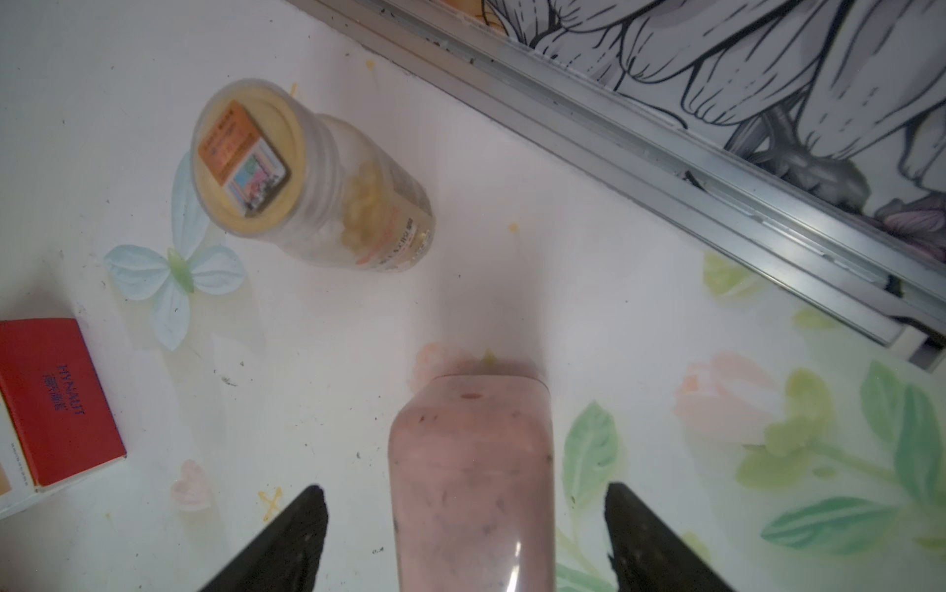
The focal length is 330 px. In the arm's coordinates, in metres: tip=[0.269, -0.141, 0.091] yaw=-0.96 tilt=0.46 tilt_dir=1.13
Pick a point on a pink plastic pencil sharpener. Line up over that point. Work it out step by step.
Pink plastic pencil sharpener: pixel (471, 462)
Going straight down, the gripper lands at: (469, 489)
Offset right in the image ≈ 0.001 m
Offset up in the image ≈ 0.008 m
Image right, in the arm's axes = (cos(yaw), sin(yaw)) = (cos(-0.96), sin(-0.96)) = (0.574, -0.819)
Image up, in the arm's axes = (-sin(yaw), cos(yaw)) = (0.819, 0.574)
Move = offset right · image right + offset up · image up = 0.001 · (0.574, -0.819) + 0.008 · (0.819, 0.574) = (0.007, 0.004) m
New position = tip + move = (0.269, -0.141) + (0.007, 0.004) = (0.276, -0.137) m
Distance to move = √(0.007² + 0.004²) = 0.008 m
Lined up before the move (within 0.02 m)? 0.008 < 0.02, so yes
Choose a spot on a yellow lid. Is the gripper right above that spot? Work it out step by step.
Yellow lid: pixel (307, 179)
Going straight down, the gripper lands at: (469, 489)
Offset right in the image ≈ -0.043 m
Offset up in the image ≈ 0.084 m
Image right, in the arm's axes = (cos(yaw), sin(yaw)) = (cos(-0.96), sin(-0.96)) = (0.574, -0.819)
Image up, in the arm's axes = (-sin(yaw), cos(yaw)) = (0.819, 0.574)
Move = offset right · image right + offset up · image up = -0.043 · (0.574, -0.819) + 0.084 · (0.819, 0.574) = (0.044, 0.083) m
New position = tip + move = (0.269, -0.141) + (0.044, 0.083) = (0.313, -0.058) m
Distance to move = √(0.044² + 0.083²) = 0.094 m
Lined up (within 0.02 m)? 0.094 ≥ 0.02, so no
